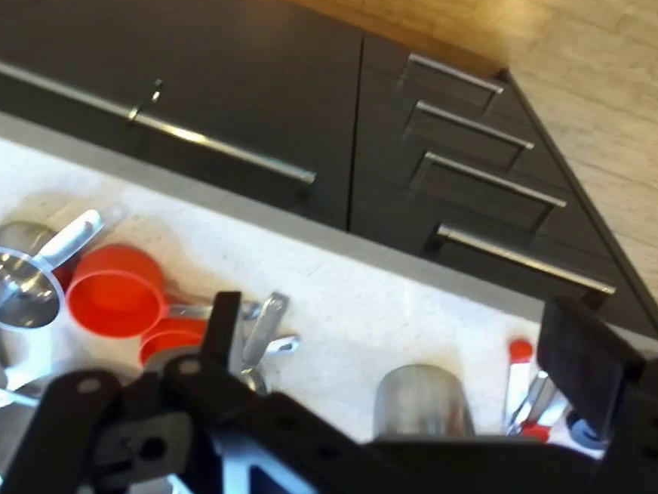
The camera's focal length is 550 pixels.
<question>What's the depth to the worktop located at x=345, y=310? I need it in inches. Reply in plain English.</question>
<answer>The estimated depth of the worktop located at x=345, y=310 from the camera is 18.0 inches.</answer>
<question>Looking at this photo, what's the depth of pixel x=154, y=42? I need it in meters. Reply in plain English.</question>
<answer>The z-distance from the camera to pixel x=154, y=42 is 0.619 meters.</answer>
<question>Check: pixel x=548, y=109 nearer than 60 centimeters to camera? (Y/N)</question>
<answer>N</answer>
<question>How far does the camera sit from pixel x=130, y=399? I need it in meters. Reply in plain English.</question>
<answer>Relative to the camera, pixel x=130, y=399 sits at a depth of 0.109 meters.</answer>
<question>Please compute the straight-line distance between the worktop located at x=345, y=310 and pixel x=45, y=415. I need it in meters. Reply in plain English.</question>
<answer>The distance from the worktop located at x=345, y=310 to pixel x=45, y=415 is 0.369 meters.</answer>
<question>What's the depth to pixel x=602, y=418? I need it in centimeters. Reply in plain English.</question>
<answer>In camera coordinates, pixel x=602, y=418 has a depth of 13.5 centimeters.</answer>
